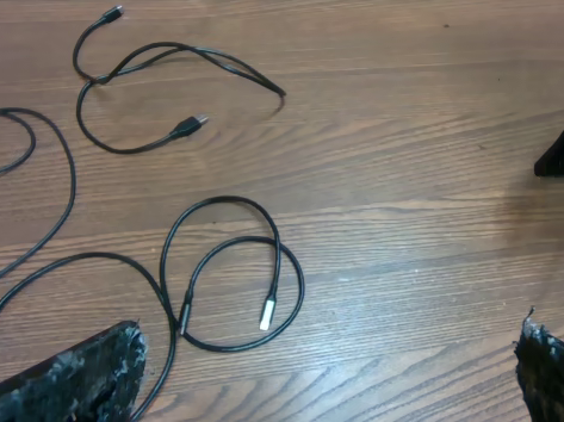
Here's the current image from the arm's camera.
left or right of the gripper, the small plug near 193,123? Left
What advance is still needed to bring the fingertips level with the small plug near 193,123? 38.5 cm
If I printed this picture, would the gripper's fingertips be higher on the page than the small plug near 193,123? No
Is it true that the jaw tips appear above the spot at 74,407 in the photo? Yes
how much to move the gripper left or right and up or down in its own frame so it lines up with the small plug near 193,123 16.9 cm to the left; 3.9 cm down
